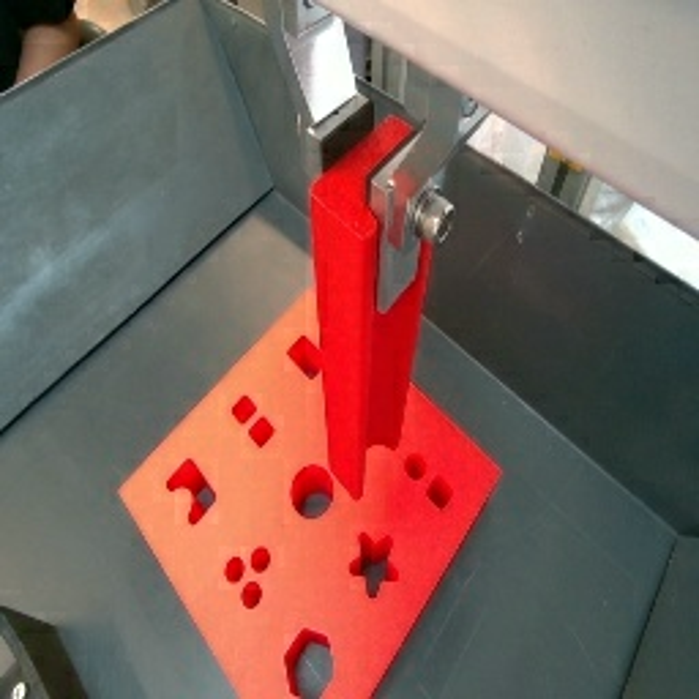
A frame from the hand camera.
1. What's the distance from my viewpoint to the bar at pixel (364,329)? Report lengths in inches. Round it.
6 in, roughly.
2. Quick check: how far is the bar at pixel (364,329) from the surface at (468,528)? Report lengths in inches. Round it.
My estimate is 9 in.
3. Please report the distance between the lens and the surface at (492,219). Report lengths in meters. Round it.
That's 0.39 m.
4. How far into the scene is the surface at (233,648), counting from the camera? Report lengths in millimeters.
302 mm, roughly.
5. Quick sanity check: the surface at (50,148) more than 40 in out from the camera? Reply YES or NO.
NO.
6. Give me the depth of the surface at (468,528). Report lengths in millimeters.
Approximately 334 mm.
